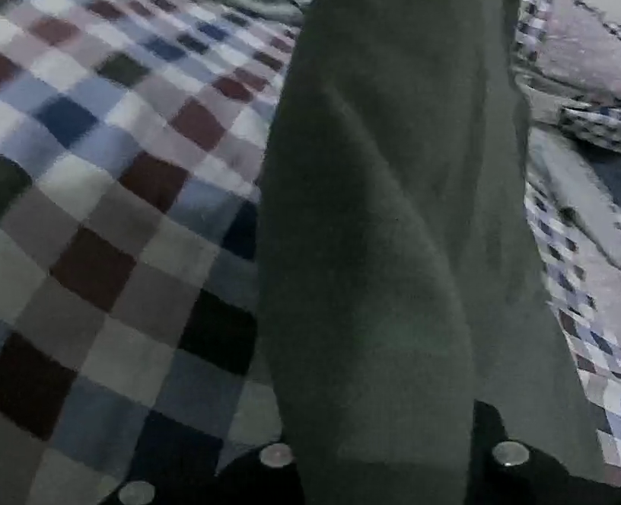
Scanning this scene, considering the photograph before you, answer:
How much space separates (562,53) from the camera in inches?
31.16

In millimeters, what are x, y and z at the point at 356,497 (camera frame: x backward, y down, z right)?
(-75, 44, 7)

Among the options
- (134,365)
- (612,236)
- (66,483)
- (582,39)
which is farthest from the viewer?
(582,39)

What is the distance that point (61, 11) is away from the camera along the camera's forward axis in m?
0.212

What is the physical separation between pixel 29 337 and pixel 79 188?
0.205 ft

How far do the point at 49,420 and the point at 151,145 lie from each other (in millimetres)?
122

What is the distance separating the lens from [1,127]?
15.4cm

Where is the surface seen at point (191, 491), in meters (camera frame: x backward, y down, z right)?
(-0.078, 0.044, -0.024)

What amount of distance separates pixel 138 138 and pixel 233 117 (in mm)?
59

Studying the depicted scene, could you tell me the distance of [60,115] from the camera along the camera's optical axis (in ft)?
0.571

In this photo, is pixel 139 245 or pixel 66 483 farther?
pixel 139 245

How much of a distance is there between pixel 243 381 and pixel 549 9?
0.960m

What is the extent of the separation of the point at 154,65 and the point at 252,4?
0.723ft

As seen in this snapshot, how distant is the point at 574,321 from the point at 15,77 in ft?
1.344

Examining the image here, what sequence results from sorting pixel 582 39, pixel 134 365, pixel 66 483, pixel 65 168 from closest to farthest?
pixel 66 483 → pixel 134 365 → pixel 65 168 → pixel 582 39

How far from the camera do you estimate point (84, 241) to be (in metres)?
0.153

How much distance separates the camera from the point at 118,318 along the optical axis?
144 mm

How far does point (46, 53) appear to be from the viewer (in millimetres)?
188

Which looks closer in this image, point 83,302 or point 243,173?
point 83,302

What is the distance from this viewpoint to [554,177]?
543mm

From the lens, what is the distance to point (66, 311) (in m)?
0.136

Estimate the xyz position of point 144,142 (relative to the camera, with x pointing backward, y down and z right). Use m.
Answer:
(-0.193, -0.047, -0.074)

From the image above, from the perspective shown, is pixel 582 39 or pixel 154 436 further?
pixel 582 39
